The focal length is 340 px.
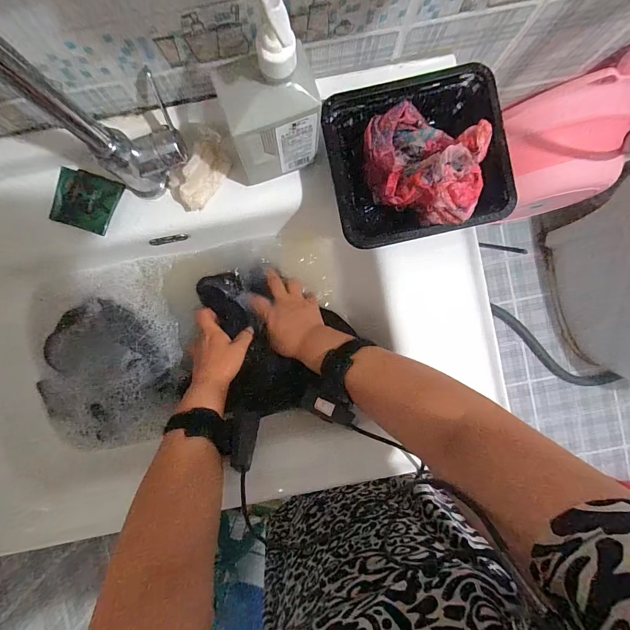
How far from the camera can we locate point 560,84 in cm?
52.8

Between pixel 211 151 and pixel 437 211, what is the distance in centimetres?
27.7

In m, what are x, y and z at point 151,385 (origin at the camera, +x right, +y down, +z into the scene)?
(-0.255, 0.112, 0.514)

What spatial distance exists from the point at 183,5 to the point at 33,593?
2.982ft

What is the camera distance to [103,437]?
0.50 meters

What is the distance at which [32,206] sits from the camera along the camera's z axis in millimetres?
454

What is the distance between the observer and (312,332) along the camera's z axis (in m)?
0.45

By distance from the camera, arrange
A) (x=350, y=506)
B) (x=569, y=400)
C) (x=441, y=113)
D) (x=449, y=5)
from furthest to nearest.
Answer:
1. (x=569, y=400)
2. (x=350, y=506)
3. (x=441, y=113)
4. (x=449, y=5)

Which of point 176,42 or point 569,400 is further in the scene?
point 569,400

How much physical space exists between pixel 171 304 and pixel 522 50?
0.58m

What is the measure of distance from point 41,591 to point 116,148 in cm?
78.8

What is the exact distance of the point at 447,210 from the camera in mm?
365

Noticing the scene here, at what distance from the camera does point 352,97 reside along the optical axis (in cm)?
38.6

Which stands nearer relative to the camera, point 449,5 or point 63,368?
point 449,5

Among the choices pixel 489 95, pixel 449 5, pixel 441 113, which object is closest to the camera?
pixel 449 5

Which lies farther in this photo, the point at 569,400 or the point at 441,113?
the point at 569,400

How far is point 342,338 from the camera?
1.397ft

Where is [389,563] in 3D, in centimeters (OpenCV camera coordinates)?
(8.8, 29.5, 38.8)

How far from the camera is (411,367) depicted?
36.4cm

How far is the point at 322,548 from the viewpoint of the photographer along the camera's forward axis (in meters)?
0.53

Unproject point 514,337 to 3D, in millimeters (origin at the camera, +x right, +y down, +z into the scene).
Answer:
(717, 84, 1224)

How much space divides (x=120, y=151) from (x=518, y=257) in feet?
4.17

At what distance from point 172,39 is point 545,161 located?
1.848 feet
